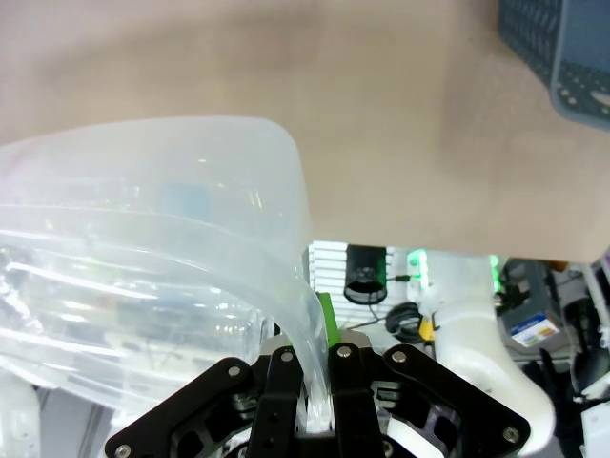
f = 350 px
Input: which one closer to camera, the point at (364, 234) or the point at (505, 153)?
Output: the point at (505, 153)
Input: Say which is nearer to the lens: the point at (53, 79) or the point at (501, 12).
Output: the point at (501, 12)
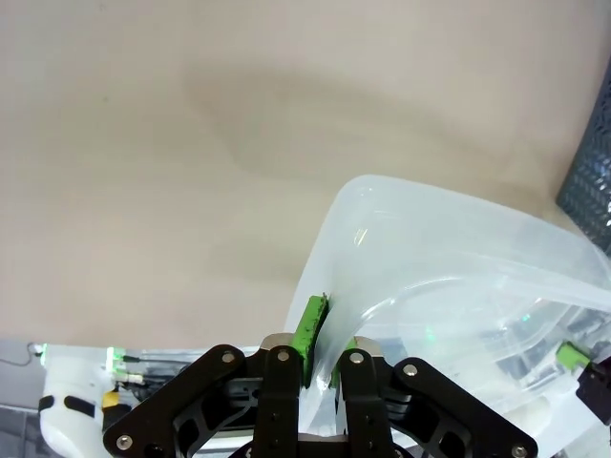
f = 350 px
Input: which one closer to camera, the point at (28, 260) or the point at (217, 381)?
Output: the point at (217, 381)
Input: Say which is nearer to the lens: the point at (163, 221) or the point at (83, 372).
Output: the point at (163, 221)
